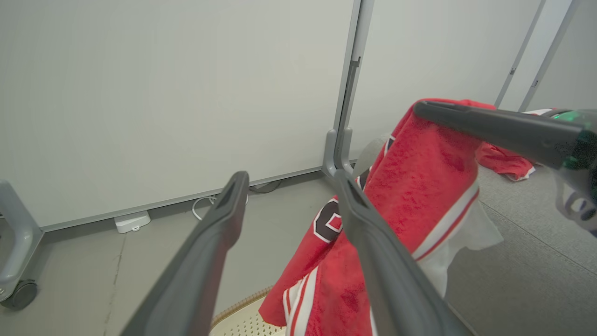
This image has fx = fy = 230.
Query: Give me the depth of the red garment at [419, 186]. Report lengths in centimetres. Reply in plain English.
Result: Around 14.3 cm.
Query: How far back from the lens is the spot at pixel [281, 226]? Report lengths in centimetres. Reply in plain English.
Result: 75.5 cm from the camera.
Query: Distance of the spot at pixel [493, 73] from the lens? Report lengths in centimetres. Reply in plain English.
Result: Somewhere near 113.7 cm.
